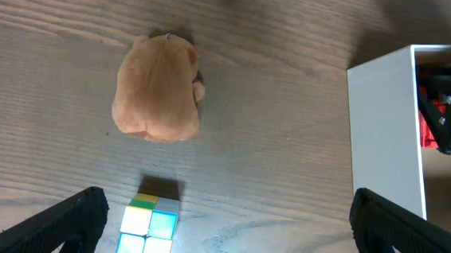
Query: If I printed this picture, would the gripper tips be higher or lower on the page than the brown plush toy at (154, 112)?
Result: lower
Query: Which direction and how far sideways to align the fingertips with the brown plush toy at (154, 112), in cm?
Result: left: 6.2 centimetres
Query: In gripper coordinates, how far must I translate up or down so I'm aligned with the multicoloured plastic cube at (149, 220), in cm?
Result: down: 13.5 centimetres
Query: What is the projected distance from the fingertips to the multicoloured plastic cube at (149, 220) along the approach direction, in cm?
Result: ~10.8 centimetres
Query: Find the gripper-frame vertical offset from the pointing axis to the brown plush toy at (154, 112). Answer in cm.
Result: down: 3.0 centimetres
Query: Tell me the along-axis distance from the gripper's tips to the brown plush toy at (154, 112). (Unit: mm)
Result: ~133 millimetres
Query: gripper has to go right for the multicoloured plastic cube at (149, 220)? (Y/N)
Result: N
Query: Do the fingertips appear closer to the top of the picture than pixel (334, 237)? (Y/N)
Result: Y
